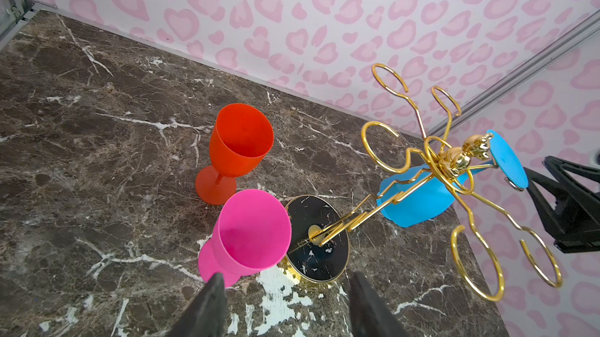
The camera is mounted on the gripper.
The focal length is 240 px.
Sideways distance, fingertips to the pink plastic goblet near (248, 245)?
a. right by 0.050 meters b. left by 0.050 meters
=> b. left by 0.050 meters
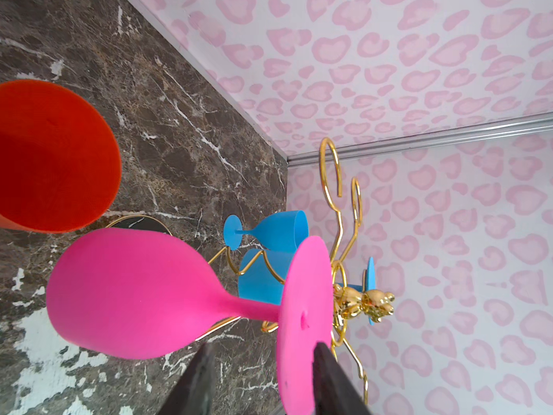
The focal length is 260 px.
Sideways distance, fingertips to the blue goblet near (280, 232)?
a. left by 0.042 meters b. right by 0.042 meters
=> b. right by 0.042 meters
